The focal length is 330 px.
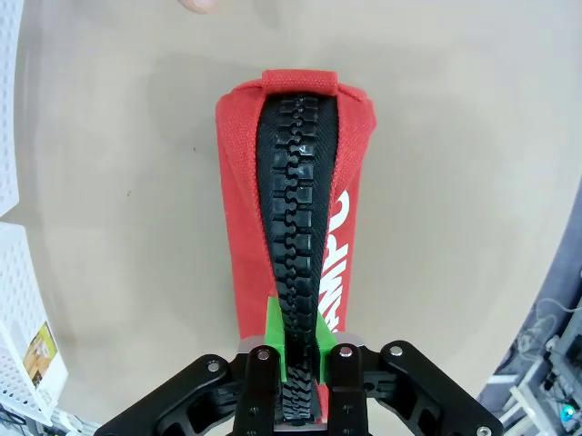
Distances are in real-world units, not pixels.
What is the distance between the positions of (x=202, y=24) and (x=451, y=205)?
215 millimetres

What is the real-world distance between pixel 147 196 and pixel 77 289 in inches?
4.91

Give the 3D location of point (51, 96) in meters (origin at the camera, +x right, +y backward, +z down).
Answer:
(-0.182, -0.190, -0.095)

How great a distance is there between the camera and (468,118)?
0.663ft

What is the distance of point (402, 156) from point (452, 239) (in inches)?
3.16

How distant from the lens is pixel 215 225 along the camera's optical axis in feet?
0.755

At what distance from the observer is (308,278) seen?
104 millimetres

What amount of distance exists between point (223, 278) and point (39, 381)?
0.224 metres

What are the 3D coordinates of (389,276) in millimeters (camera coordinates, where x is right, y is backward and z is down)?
(77, -248, 43)

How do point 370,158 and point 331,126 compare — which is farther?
point 370,158

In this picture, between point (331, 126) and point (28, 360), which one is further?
point (28, 360)

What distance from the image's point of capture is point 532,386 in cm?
157.8

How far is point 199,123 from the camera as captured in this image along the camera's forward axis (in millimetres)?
203

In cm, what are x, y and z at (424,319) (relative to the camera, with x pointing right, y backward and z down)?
(11.7, -26.6, 8.6)

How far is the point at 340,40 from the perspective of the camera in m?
0.184

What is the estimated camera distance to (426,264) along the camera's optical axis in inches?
9.64

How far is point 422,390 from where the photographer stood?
0.088m

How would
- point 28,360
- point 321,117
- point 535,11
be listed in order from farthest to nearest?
point 28,360
point 535,11
point 321,117

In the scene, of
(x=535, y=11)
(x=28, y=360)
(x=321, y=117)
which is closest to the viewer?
(x=321, y=117)

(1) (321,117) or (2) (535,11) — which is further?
(2) (535,11)

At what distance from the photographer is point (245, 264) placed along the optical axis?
162 mm

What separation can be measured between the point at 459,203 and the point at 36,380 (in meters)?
0.405

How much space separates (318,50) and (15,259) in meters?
0.291
